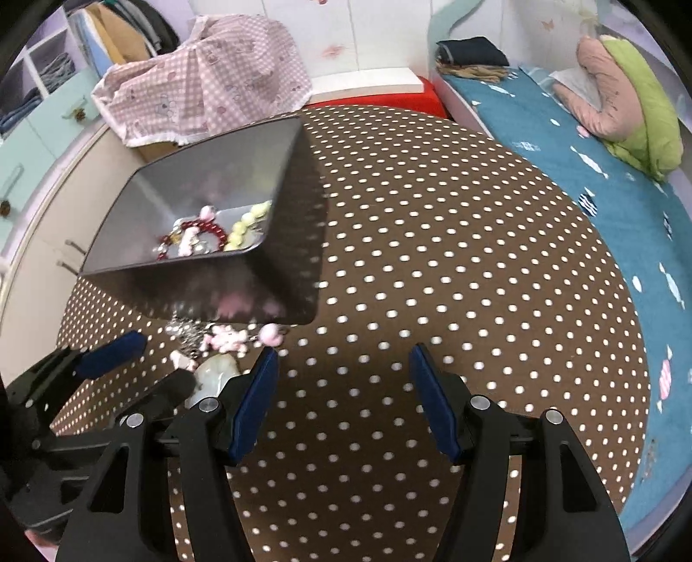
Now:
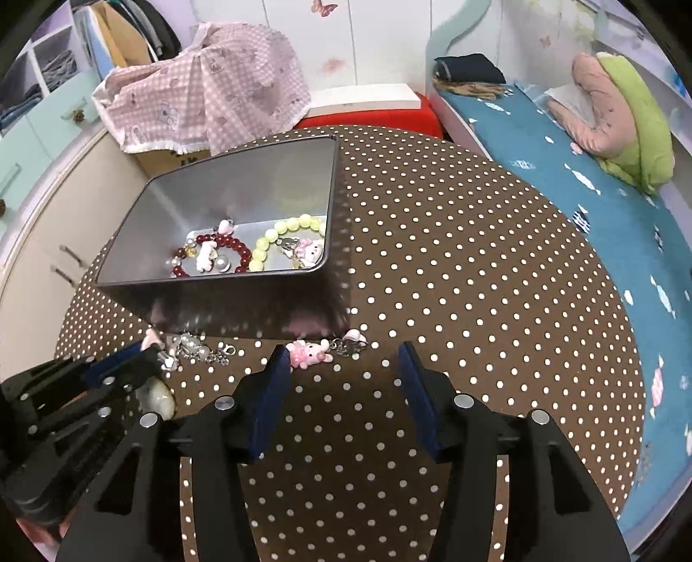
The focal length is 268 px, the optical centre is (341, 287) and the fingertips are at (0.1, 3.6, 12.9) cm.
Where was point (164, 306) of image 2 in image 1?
[147, 292]
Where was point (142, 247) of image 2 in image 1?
[129, 236]
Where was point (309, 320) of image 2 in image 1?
[272, 300]
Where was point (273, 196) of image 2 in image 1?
[252, 182]
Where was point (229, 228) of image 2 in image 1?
[211, 214]
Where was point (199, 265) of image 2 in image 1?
[181, 251]
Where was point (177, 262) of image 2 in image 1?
[163, 249]
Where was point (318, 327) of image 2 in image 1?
[279, 306]
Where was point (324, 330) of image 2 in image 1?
[287, 311]
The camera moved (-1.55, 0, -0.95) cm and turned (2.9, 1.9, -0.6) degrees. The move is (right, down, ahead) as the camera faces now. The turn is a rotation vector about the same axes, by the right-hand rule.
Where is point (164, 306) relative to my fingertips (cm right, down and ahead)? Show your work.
Same point in image 1: (147, 292)
Lens distortion: too large to triangulate
Estimated depth: about 12.4 cm
Right of the camera: about -9.8 cm
Down from the camera: about 1.1 cm
From the fingertips = (right, down, depth) - fingertips = (-9.8, 1.1, 12.4) - (0.1, 3.6, 12.9) = (-9.9, -2.5, -0.5) cm
Between the fingers? no
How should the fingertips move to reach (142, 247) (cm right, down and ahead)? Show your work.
Same point in image 1: (129, 236)
Lens distortion: too large to triangulate
Estimated depth: about 15.0 cm
Right of the camera: about -14.1 cm
Down from the camera: about -2.8 cm
From the fingertips = (right, down, depth) - fingertips = (-14.1, -2.8, 15.0) - (0.1, 3.6, 12.9) = (-14.2, -6.4, 2.1) cm
Between the fingers? no
